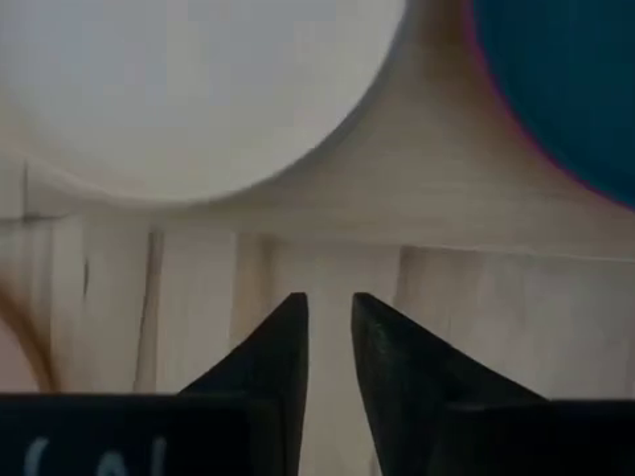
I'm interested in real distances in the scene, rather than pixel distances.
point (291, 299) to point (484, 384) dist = 49 mm
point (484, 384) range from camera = 64 mm
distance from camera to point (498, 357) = 243 mm
